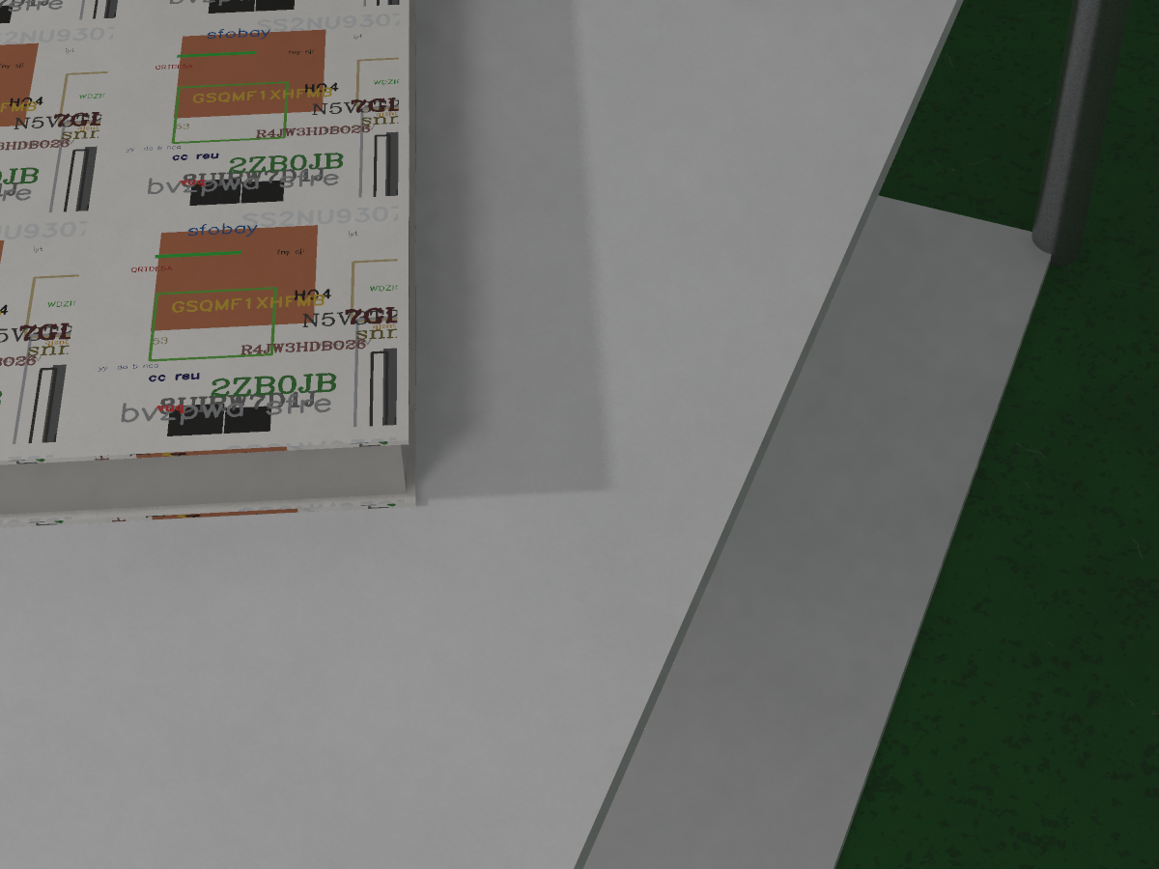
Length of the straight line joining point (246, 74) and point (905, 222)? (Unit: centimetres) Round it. 48
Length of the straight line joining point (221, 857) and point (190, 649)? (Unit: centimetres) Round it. 4
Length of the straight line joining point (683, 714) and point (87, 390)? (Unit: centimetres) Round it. 37
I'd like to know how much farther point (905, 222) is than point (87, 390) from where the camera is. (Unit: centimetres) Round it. 49
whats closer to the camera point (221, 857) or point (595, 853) point (221, 857)
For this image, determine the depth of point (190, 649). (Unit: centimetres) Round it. 35
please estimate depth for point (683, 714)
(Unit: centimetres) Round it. 71
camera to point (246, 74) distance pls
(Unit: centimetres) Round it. 42
